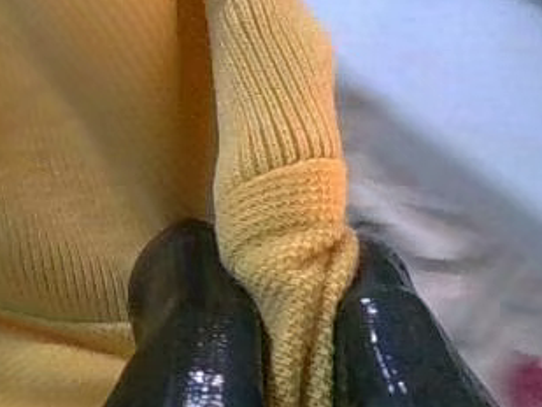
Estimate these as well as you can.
- Point (341, 293) is how far from the camera? Use metres. No need to be exact. Reply in plain English.
- The scene depth at point (341, 293) is 0.07 m.
- Between point (285, 286) and point (295, 44), how far is it? Use metres. No need to be exact. Reply in plain English.
- The estimated distance from point (285, 286) to point (295, 44) is 0.03 m.
- Determine whether point (288, 158) is located at a distance greater than 0.043 m from the camera. True or false?
- True.
- If you measured from the camera, how much farther would point (6, 323) be than point (281, 32)? Use metres. No need to be exact. Reply in plain English.
- Taking point (281, 32) as the reference, point (6, 323) is farther away by 0.03 m.
- i need the depth for point (295, 44)
Use metres. No need to be exact. Reply in plain English.
- Point (295, 44) sits 0.08 m from the camera.
